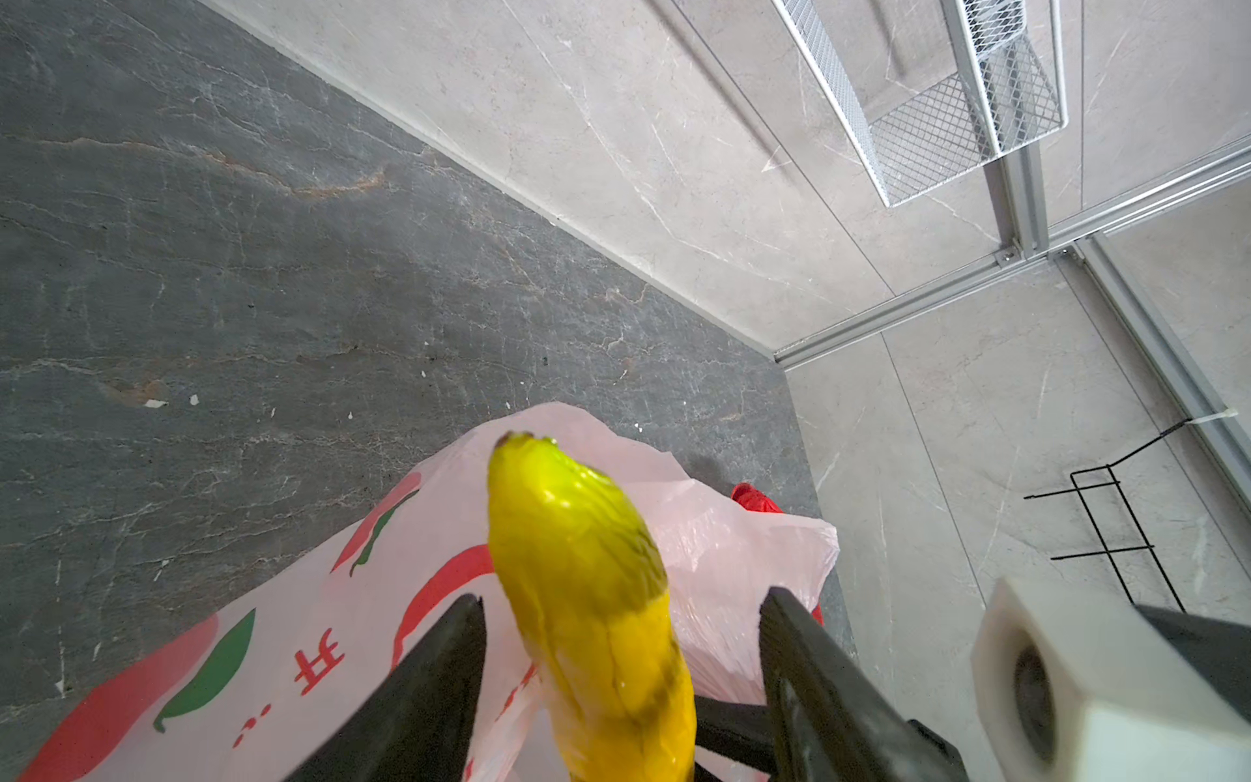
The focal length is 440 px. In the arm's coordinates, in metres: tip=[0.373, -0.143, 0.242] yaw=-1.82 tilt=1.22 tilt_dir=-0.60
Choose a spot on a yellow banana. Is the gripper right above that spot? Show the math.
Yellow banana: pixel (645, 702)
Going straight down, the gripper lands at: (316, 672)
Gap right in the picture ≈ -0.002 m
Gap up in the picture ≈ -0.013 m
Picture right, in the arm's axes = (cos(yaw), sin(yaw)) = (cos(-1.82), sin(-1.82)) = (-0.247, -0.969)
Picture up, in the arm's axes = (-sin(yaw), cos(yaw)) = (0.969, -0.247)
Move = gap right × picture right + gap up × picture up = -0.002 × (-0.247, -0.969) + (-0.013) × (0.969, -0.247) = (-0.012, 0.005) m
Goal = tip + move = (0.373, -0.143) + (-0.012, 0.005) = (0.361, -0.138) m
Length of the move = √((-0.012)² + 0.005²) = 0.013 m
Lined up (within 0.02 m)? 0.013 < 0.02, so yes
